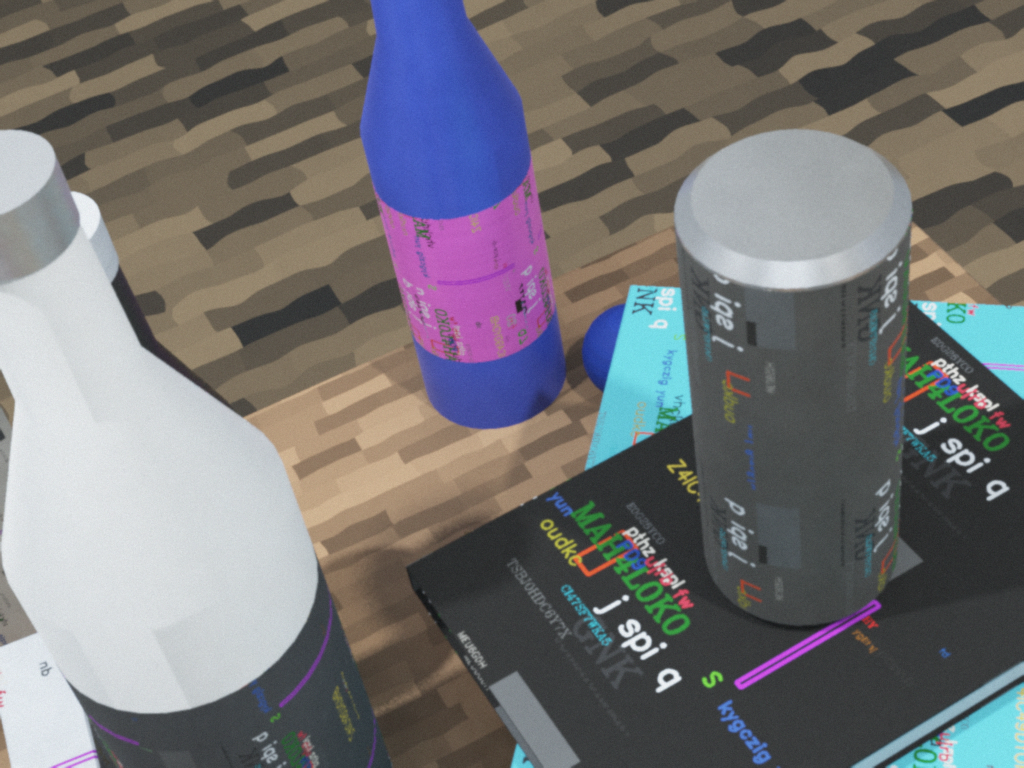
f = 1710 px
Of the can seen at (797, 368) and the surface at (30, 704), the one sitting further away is the surface at (30, 704).
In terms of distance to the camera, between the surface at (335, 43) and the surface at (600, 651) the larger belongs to the surface at (335, 43).
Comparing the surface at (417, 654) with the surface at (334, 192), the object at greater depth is the surface at (334, 192).
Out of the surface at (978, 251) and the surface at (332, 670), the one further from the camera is the surface at (978, 251).
